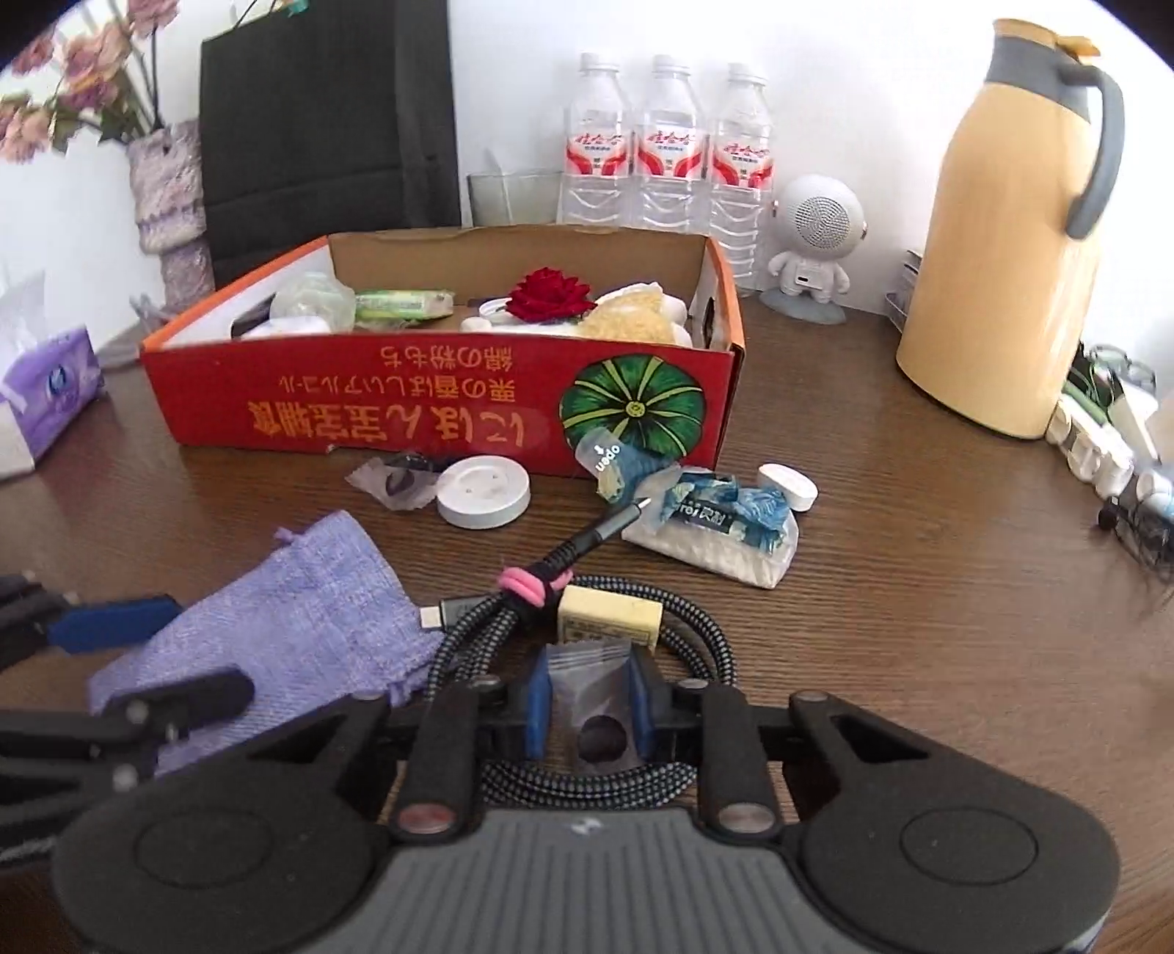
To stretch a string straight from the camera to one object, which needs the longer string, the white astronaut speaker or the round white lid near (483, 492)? The white astronaut speaker.
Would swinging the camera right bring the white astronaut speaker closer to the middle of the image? Yes.
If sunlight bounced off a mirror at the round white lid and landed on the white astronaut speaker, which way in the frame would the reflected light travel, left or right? Right.
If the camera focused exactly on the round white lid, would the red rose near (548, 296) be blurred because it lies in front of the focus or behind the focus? Behind the focus.
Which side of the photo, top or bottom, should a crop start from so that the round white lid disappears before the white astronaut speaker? Bottom.
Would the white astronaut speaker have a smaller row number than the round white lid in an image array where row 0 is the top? Yes.
